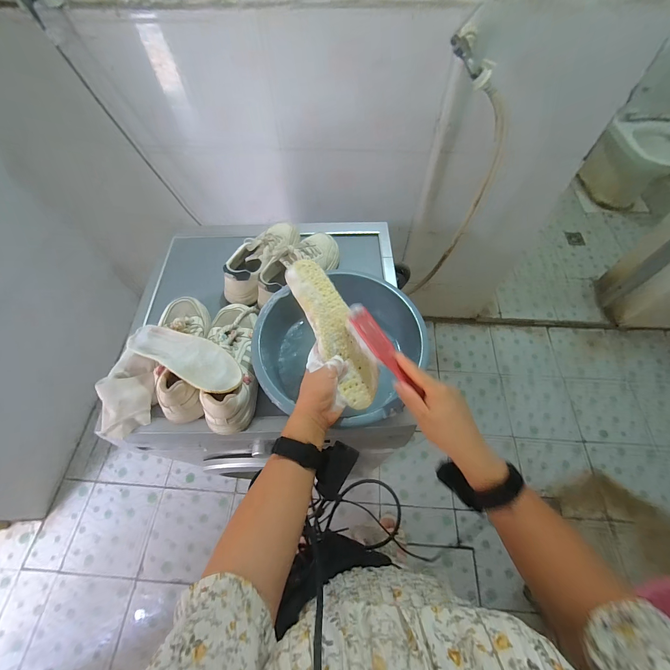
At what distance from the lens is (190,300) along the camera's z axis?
61.9 cm

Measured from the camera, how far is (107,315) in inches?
58.04

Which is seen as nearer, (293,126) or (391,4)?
(391,4)

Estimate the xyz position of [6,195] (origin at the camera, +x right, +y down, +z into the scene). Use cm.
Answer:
(-112.5, -47.9, 101.7)

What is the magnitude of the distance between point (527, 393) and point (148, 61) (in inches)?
74.06

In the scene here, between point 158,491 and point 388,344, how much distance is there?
1326mm

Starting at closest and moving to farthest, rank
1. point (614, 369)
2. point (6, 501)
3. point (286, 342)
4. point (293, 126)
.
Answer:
1. point (286, 342)
2. point (293, 126)
3. point (6, 501)
4. point (614, 369)

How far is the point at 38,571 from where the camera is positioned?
1115mm

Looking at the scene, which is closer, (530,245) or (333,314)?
(333,314)

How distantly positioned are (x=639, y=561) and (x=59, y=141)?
8.861ft

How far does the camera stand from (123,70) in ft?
2.583

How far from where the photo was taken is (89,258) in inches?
52.60

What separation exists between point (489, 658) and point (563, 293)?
2047mm

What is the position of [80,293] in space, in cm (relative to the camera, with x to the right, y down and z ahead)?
(-114.5, -18.7, 133.6)

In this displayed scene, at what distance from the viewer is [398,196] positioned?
1.056 metres

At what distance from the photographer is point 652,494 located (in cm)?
125.9

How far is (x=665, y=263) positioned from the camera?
1454 mm

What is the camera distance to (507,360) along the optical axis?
1566 millimetres

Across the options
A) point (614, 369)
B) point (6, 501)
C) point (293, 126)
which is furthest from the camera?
point (614, 369)

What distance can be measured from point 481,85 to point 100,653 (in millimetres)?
1967

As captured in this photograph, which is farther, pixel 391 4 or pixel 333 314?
pixel 391 4

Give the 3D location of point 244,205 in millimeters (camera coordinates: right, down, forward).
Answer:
(-313, -448, 1027)

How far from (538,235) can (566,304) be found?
1.514 ft
